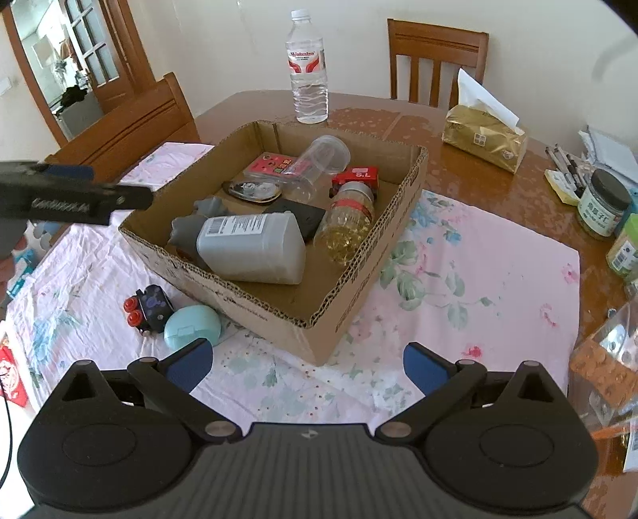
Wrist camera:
| the teal round case seen at (x=191, y=327) depth (centimeters) | 25.5 |
| the cardboard box seen at (x=359, y=279) camera distance (centimeters) | 22.3 |
| sensor-to-pixel (x=275, y=229) distance (centimeters) | 22.9 |
| the gold tissue pack seen at (x=484, y=137) range from camera (centimeters) | 35.2 |
| estimated 3D distance, the gold tissue pack seen at (x=484, y=137) to pixel (x=360, y=151) (centimeters) | 20.5 |
